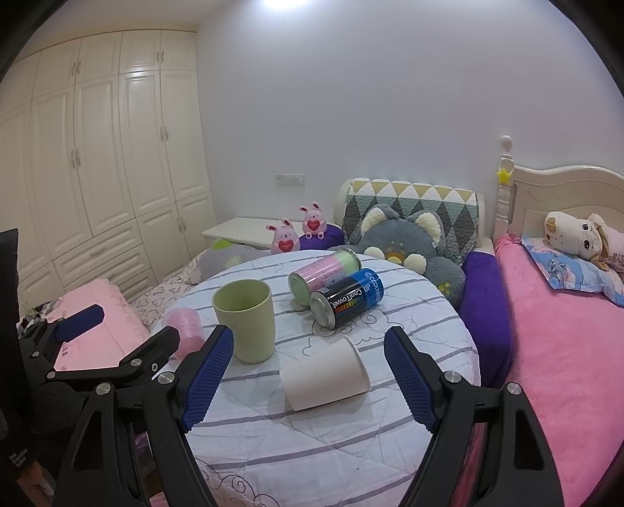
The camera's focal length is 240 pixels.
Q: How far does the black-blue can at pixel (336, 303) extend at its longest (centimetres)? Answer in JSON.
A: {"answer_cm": 12.3}
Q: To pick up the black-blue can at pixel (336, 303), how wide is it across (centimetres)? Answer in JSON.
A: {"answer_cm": 6.0}
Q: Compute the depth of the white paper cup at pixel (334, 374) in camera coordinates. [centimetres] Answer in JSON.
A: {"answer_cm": 22.7}
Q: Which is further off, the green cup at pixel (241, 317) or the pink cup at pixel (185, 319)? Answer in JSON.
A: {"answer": "pink cup"}
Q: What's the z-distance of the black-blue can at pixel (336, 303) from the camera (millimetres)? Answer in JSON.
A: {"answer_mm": 343}
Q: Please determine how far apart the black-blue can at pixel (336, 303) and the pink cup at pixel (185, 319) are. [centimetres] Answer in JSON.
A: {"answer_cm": 23.0}
